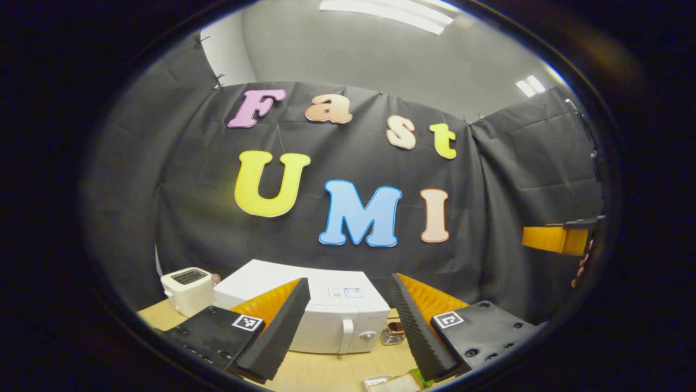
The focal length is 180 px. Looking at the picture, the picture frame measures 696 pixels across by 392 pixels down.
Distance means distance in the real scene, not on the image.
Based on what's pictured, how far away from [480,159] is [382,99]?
82.3 cm

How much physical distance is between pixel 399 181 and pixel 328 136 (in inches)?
17.11

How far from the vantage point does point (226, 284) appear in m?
0.31

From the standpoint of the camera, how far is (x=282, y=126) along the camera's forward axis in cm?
77.4

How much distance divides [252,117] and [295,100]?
10.72 inches

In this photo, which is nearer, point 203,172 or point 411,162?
point 203,172

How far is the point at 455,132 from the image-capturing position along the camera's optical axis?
1.00 meters

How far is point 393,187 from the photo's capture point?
818 millimetres

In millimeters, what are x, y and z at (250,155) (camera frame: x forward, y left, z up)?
(699, 451, 228)

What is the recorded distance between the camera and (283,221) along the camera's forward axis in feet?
2.27

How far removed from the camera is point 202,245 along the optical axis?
21.93 inches

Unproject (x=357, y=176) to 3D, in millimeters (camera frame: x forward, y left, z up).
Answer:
(795, -45, 118)

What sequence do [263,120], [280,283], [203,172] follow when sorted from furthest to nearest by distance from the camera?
[263,120]
[203,172]
[280,283]

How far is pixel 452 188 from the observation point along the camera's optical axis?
886 mm

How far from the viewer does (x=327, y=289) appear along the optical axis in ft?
1.38

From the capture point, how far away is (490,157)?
86.5 centimetres

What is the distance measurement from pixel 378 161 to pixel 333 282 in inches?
25.46

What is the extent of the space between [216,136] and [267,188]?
47.7 centimetres

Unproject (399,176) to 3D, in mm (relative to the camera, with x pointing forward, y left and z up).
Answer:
(838, -262, 131)

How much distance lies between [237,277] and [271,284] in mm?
102

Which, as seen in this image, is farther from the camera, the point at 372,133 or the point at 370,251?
the point at 372,133

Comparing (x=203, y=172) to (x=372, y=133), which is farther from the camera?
(x=372, y=133)

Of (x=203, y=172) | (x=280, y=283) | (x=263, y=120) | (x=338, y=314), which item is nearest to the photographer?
(x=338, y=314)
